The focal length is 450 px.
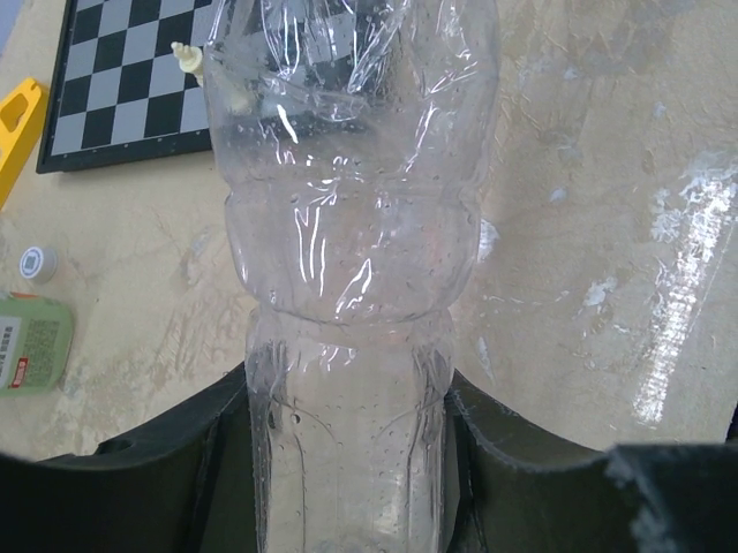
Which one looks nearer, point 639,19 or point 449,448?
point 449,448

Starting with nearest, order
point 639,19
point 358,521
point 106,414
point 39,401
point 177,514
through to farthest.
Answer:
point 177,514, point 358,521, point 639,19, point 106,414, point 39,401

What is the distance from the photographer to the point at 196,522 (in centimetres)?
7.1

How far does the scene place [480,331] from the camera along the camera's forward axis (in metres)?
0.259

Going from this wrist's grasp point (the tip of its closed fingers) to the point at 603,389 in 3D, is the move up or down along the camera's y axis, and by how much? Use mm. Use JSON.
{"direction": "down", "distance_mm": 33}

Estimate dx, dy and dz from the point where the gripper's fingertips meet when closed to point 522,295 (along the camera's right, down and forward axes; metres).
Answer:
(0.091, -0.016, 0.106)

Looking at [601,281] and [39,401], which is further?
[39,401]

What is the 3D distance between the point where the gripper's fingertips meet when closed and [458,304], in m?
0.131

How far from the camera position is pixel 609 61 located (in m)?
0.260

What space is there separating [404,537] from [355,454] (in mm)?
21

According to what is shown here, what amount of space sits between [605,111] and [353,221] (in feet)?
0.787

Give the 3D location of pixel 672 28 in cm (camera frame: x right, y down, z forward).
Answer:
(16.8, -14.3, 25.2)

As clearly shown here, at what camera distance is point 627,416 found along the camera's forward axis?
0.743ft

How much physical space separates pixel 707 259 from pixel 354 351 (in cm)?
22.7

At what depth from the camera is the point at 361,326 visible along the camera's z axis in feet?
0.266

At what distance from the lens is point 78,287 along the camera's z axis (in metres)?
0.378

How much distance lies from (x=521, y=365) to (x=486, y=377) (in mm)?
21

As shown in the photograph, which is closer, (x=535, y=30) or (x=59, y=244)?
(x=535, y=30)

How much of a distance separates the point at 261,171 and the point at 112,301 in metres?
0.341

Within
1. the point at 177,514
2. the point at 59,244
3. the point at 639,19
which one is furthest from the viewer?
the point at 59,244

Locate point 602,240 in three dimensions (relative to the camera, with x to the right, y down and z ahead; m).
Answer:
(0.124, -0.022, 0.245)

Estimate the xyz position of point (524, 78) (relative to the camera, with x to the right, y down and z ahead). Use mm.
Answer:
(91, -125, 276)

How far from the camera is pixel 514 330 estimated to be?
0.253m

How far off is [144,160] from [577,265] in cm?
34.5

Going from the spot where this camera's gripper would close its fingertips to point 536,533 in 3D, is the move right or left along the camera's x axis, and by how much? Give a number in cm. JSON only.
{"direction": "right", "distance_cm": 2.7}

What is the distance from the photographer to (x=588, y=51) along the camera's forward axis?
266 mm

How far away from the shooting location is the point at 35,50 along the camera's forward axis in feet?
1.514
